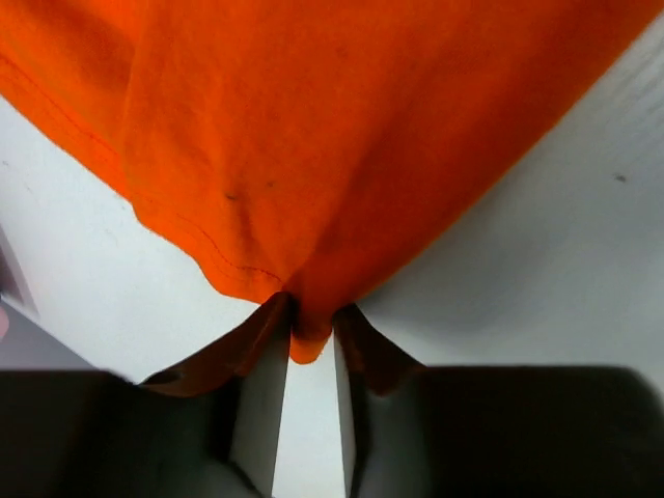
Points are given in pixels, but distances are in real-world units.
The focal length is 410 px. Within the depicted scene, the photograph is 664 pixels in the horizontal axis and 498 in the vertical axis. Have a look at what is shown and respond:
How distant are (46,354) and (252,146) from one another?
0.363 m

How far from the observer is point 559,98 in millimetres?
79

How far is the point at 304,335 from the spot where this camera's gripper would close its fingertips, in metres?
0.013

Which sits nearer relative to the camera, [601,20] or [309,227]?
[601,20]

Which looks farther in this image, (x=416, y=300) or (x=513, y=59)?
(x=416, y=300)

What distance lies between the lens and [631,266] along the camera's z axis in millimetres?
95

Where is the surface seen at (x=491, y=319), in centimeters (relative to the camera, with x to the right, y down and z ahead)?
(5.0, 1.9, 12.3)

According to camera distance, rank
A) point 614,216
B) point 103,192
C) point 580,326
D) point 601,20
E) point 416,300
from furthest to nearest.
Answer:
point 103,192 → point 416,300 → point 580,326 → point 614,216 → point 601,20

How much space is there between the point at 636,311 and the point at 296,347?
0.106 meters

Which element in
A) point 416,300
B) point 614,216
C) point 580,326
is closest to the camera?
point 614,216

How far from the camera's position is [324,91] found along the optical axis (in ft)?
0.316

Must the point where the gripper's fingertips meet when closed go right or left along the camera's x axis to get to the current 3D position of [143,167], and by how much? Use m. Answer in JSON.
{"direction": "left", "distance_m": 0.054}

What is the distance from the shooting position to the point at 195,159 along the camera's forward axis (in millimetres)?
122

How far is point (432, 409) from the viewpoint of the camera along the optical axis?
42 mm

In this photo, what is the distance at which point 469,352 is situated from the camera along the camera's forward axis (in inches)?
5.33

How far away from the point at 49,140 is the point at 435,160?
16.6cm

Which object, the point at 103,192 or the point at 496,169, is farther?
the point at 103,192

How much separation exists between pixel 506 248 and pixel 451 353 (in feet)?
0.159

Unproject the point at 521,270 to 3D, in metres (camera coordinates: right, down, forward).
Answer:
(0.052, 0.004, 0.109)

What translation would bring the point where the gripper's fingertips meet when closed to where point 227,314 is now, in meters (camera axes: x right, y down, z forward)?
(-0.042, 0.011, 0.041)

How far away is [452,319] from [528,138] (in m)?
0.063

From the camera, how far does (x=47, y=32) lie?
0.117 meters

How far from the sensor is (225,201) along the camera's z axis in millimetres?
126

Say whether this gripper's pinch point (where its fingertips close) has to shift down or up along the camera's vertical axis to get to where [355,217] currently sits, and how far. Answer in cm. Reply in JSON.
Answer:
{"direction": "up", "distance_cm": 2.8}

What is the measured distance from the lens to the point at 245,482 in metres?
0.080

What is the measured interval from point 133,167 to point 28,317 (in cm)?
29.5

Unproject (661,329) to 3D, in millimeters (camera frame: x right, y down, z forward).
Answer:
(84, 19, 101)
